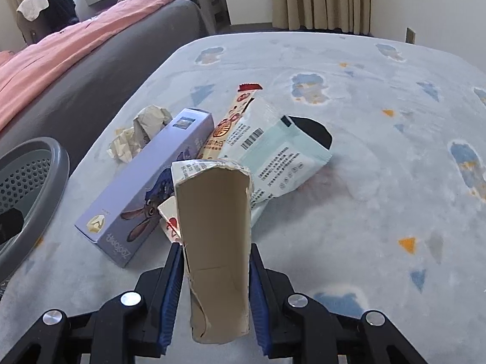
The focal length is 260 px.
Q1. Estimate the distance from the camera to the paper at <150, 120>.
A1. about 8.9 in

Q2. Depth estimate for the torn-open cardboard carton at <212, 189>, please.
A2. about 3.4 in

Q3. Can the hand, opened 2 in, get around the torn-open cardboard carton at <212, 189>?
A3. yes

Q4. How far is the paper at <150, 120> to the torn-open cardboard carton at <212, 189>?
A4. about 6.4 in

